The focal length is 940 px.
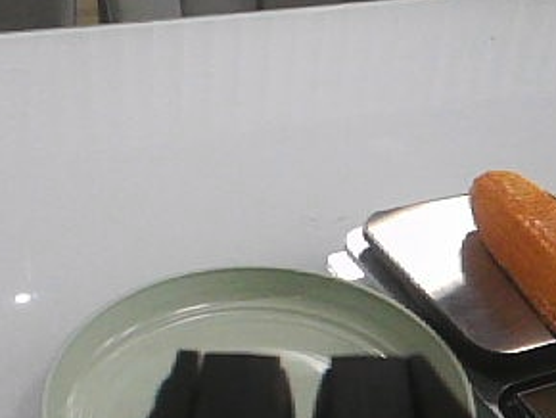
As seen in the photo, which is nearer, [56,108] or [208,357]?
[208,357]

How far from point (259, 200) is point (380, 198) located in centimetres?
8.5

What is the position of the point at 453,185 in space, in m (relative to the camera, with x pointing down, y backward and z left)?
(-0.017, -0.676, -0.127)

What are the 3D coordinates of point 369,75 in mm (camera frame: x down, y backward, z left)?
(-120, -841, -82)

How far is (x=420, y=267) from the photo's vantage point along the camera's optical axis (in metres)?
0.513

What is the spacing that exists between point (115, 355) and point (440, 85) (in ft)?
1.528

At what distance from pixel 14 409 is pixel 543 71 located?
607 millimetres

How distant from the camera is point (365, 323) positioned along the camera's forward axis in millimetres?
500

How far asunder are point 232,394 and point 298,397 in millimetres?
365

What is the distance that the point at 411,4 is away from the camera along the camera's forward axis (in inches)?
40.23

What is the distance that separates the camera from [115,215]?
614 millimetres

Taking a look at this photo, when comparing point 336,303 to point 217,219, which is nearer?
point 336,303

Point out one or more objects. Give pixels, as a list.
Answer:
- pale green plate [154, 374]

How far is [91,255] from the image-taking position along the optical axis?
1.874ft

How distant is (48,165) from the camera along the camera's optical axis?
66.7 centimetres

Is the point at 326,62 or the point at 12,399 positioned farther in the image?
the point at 326,62

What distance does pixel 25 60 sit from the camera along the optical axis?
0.824 meters

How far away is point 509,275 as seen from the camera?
1.646ft
